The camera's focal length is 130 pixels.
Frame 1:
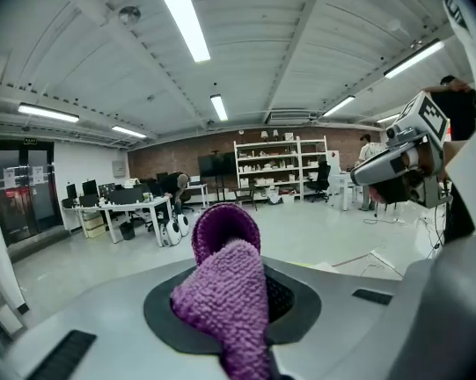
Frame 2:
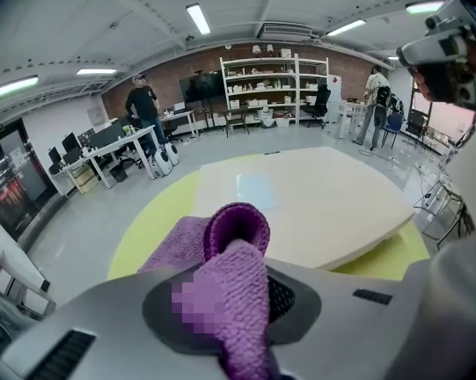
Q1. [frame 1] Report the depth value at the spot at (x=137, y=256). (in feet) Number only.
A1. 4.8

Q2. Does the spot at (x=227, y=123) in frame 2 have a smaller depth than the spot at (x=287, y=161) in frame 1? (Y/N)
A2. Y

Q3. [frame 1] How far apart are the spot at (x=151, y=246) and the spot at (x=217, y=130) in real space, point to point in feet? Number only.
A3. 11.9

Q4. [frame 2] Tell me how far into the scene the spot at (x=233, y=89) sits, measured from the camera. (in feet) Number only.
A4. 9.3

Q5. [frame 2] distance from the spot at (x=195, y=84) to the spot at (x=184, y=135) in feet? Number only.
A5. 5.0

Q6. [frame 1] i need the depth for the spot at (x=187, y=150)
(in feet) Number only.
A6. 13.3

